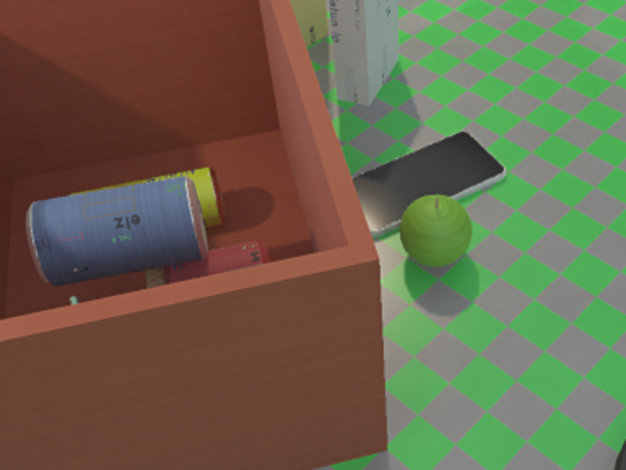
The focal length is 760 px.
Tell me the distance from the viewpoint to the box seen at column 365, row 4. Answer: 75 centimeters
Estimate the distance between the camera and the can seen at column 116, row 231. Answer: 57 centimeters
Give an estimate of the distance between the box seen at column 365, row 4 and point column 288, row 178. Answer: 18 centimeters
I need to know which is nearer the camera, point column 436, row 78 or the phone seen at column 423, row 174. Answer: the phone seen at column 423, row 174
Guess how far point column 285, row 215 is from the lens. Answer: 73 centimeters
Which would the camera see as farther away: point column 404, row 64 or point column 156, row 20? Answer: point column 404, row 64
